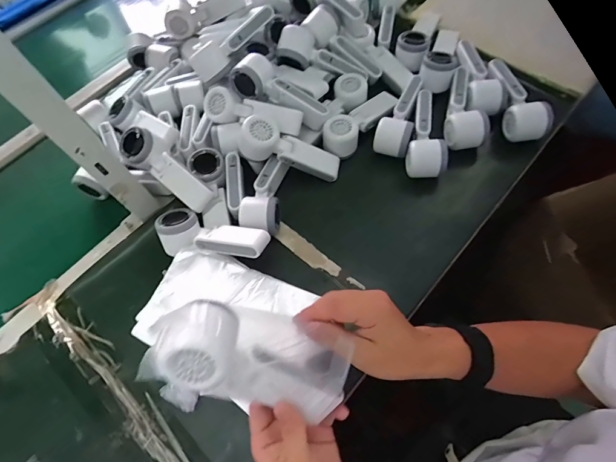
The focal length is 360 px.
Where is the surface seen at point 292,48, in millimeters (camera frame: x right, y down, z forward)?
(-26, -313, 624)

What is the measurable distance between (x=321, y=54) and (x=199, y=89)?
8.87 inches

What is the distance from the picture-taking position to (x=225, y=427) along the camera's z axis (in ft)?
1.510

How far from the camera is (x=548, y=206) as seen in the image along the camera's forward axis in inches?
30.85

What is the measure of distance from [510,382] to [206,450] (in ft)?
1.184

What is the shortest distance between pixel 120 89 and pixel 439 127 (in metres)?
0.627

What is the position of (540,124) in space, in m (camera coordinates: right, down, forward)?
(0.354, -0.162, 0.555)

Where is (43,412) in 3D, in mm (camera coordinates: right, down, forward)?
(-355, 243, 488)

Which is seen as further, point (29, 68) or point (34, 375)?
point (34, 375)

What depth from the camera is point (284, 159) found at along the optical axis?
0.574m

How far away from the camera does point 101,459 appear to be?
0.456m

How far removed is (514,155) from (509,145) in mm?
20

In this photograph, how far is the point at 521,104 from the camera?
568 millimetres

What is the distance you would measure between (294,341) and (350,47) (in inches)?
21.15

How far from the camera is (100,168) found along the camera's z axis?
474 mm

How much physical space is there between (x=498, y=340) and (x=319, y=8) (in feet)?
1.966

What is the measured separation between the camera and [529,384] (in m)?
0.385

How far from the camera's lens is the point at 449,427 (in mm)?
582

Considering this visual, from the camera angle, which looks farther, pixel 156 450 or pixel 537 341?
pixel 156 450

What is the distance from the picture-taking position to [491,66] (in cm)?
60.9

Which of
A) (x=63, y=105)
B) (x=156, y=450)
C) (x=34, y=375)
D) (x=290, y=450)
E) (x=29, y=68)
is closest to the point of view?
(x=290, y=450)

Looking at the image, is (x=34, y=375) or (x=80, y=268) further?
(x=80, y=268)

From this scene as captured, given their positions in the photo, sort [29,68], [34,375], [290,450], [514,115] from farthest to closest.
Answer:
1. [514,115]
2. [34,375]
3. [29,68]
4. [290,450]
